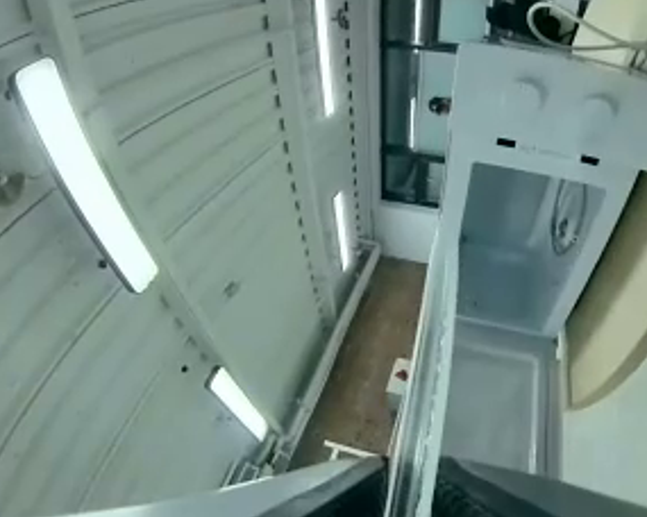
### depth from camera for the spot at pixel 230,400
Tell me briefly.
Around 2.73 meters.

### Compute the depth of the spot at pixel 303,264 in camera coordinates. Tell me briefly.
Depth: 4.50 meters.

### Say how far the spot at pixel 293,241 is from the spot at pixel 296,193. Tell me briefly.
Looks like 0.57 meters.

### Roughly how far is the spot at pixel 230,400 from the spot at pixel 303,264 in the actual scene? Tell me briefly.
About 2.14 meters.

